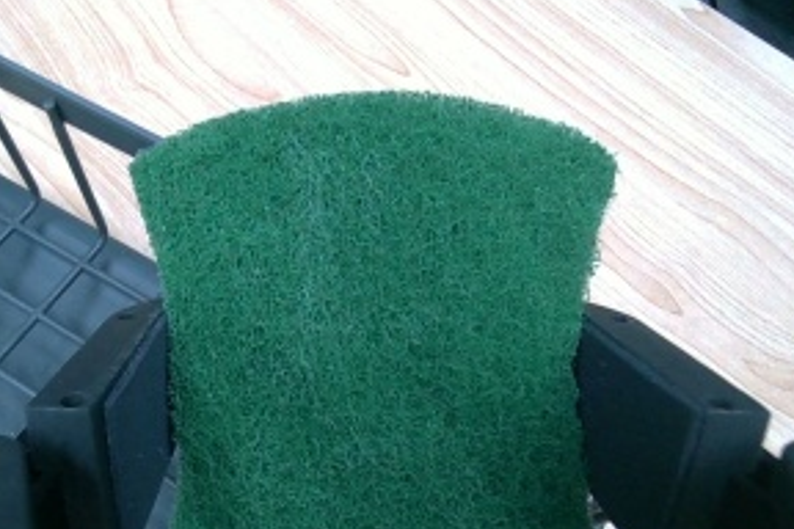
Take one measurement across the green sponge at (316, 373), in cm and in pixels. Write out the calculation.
Physical size: about 5.4 cm
Endpoints: (175, 376), (569, 369)
Apparent size = sqrt((569 - 175)^2 + (376 - 369)^2) = 394 px
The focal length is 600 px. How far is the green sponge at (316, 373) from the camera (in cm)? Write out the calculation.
Distance from the camera = focal length * physical size / apparent size = 600 * 5.4 / 394 = 8.2 cm
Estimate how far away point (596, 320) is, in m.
0.09
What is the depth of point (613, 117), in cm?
28.4
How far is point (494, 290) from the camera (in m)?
0.08
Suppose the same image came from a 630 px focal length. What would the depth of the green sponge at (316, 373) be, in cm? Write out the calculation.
Distance from the camera = focal length * physical size / apparent size = 630 * 5.4 / 394 = 8.6 cm
